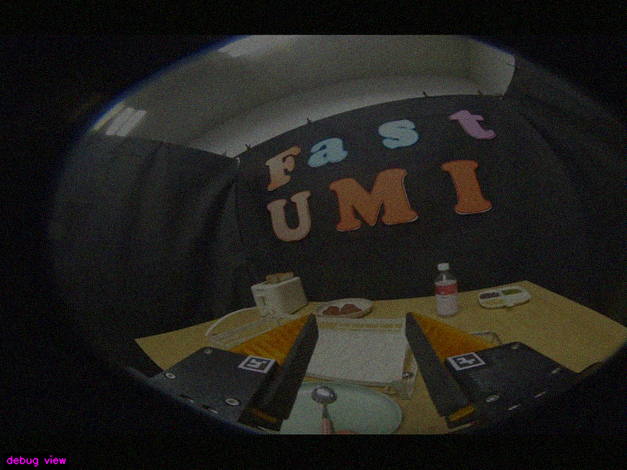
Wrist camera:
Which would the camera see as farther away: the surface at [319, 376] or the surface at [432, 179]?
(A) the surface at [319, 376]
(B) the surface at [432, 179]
B
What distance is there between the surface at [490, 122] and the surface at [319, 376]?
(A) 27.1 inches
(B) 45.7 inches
B
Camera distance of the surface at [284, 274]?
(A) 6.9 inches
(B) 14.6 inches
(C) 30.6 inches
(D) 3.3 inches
C
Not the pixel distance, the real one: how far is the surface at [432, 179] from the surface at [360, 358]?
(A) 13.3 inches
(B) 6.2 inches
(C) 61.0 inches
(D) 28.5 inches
D
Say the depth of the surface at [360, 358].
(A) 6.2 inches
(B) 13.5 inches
B
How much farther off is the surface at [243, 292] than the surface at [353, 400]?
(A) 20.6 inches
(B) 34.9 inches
B
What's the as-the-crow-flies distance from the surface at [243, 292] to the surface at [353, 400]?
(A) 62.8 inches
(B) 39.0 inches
B
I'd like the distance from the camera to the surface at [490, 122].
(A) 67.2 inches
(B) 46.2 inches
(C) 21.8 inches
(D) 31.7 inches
C
